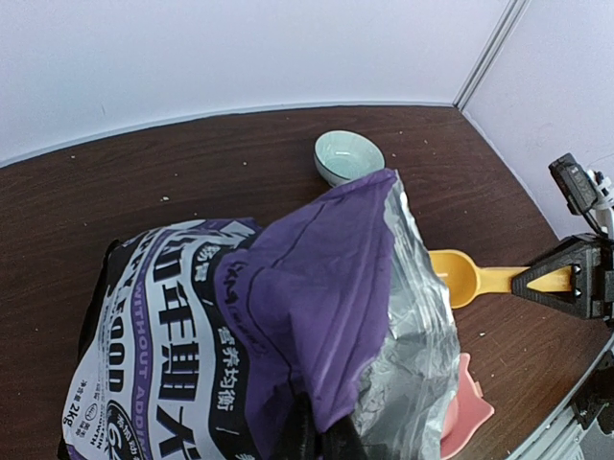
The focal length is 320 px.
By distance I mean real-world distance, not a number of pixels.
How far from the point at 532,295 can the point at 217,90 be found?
58.1cm

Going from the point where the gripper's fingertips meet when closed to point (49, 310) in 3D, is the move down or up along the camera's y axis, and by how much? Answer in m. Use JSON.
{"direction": "down", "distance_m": 0.036}

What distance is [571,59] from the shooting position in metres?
0.489

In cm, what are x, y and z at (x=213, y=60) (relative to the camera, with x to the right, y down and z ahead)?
(-17.7, -31.1, 48.5)

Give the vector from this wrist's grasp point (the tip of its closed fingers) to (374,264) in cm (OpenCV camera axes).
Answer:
(1.8, -4.5, 0.9)

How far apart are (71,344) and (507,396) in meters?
0.584

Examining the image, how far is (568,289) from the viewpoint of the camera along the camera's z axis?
0.224 meters

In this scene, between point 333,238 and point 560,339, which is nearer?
point 333,238

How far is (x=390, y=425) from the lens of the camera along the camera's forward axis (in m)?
0.141

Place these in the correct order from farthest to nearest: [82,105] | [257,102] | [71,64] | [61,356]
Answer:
1. [257,102]
2. [82,105]
3. [71,64]
4. [61,356]

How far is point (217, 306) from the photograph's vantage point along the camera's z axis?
114mm

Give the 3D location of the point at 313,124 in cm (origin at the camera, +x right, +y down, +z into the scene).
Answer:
(-0.4, -22.1, 59.2)

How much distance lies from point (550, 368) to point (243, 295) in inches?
21.73

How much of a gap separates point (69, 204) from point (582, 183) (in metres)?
0.628

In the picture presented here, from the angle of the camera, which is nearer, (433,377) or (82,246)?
(433,377)

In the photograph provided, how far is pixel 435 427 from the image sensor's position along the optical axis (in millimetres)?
139

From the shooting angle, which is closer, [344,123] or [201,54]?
[201,54]

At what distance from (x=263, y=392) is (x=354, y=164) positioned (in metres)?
0.454

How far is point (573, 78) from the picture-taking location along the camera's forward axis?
50.1 centimetres

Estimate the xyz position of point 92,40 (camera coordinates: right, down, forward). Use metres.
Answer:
(-0.344, -0.308, 0.351)

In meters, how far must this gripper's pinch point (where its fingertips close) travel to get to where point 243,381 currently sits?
0.028

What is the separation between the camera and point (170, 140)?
49.7cm

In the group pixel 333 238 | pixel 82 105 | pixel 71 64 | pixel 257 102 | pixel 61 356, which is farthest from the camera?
pixel 257 102

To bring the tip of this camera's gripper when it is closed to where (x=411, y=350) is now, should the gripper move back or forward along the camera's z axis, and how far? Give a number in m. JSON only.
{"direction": "forward", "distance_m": 0.072}

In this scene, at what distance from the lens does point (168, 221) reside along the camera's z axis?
0.413 meters

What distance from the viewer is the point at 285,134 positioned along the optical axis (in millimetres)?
559

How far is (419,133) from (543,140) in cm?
32.7
